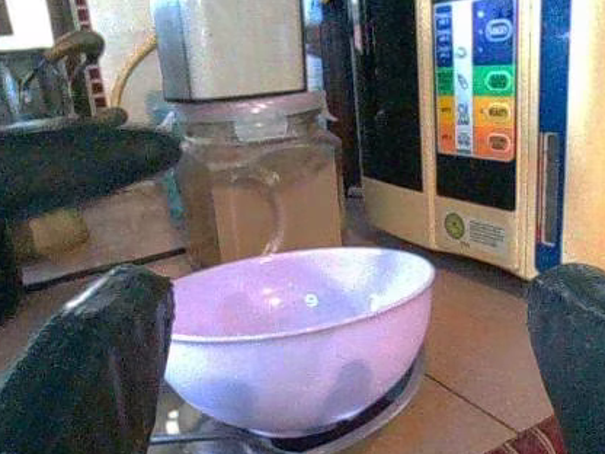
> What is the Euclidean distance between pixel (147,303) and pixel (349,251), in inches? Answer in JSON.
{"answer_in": 10.1}
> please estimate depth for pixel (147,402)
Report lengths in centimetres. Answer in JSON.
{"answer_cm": 8.7}
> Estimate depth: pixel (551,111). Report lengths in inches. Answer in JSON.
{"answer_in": 13.1}
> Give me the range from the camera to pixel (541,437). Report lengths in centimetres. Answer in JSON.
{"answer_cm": 26.6}
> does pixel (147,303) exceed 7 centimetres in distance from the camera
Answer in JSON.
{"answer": true}
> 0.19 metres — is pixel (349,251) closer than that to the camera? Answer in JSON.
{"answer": false}
